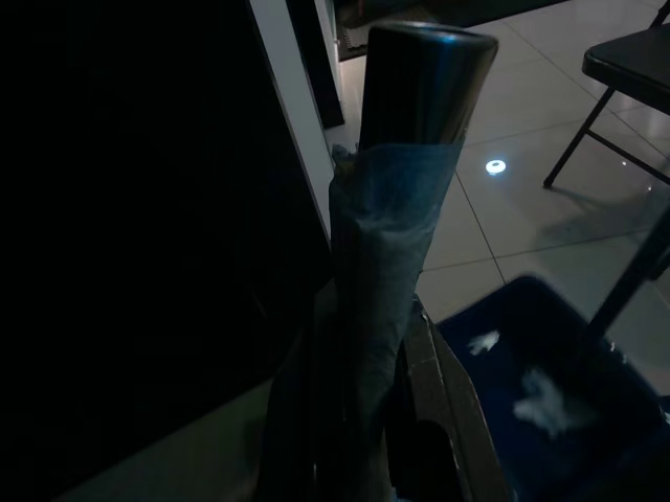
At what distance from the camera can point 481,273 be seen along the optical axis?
3.335 ft

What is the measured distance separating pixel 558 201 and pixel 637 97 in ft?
1.139

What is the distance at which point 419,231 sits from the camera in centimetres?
6.2

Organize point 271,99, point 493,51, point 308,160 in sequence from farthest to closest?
point 308,160 > point 271,99 > point 493,51

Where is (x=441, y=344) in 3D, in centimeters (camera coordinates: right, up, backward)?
(2.0, -1.7, -7.7)

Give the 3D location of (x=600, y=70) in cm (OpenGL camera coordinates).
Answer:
(56.6, 38.6, -88.1)

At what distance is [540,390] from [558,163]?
692 millimetres

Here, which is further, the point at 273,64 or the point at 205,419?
the point at 205,419

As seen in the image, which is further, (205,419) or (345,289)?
(205,419)

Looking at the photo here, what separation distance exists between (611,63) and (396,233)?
105.0 cm

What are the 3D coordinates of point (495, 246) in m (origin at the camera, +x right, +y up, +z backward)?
(0.412, 0.017, -1.065)

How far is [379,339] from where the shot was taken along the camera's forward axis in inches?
2.64

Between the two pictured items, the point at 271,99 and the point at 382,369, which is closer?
the point at 382,369

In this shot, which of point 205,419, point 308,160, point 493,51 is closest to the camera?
point 493,51

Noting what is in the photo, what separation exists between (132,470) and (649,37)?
4.654 ft

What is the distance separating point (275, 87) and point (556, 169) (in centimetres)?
89.4

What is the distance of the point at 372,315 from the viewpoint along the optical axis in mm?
65

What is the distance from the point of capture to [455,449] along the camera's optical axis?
0.062 metres

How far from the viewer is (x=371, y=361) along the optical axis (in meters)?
0.069

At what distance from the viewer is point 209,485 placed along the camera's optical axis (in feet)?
2.648

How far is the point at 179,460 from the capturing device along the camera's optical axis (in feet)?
2.808

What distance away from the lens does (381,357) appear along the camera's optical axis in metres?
0.069

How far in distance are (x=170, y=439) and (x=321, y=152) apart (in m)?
0.688
